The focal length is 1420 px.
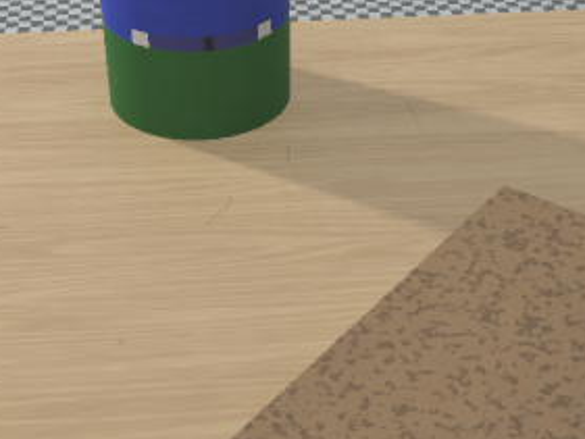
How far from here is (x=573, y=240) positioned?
0.40 meters

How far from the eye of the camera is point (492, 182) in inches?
21.39

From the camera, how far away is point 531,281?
15.01 inches

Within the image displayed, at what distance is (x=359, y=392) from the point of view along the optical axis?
0.35 meters

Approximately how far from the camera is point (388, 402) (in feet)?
1.12
